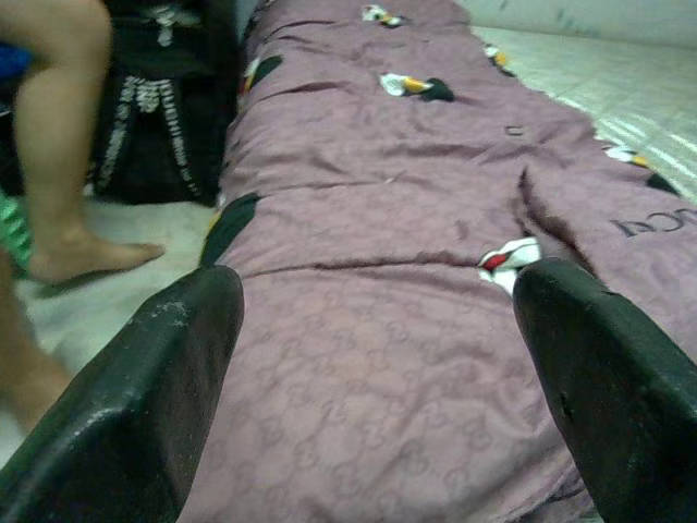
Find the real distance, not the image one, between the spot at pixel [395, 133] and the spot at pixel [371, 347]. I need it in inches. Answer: Around 14.5 inches, point to point.
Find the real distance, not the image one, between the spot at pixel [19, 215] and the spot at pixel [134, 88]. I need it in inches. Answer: Around 14.1 inches, point to point.
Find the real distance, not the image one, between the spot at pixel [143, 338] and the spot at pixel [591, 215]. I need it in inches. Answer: Around 14.4 inches, point to point.
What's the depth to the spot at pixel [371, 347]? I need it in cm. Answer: Approximately 27.0 centimetres.
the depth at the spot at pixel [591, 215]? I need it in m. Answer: The spot at pixel [591, 215] sits about 0.352 metres away.
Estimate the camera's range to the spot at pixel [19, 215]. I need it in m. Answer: Looks like 0.825 metres.
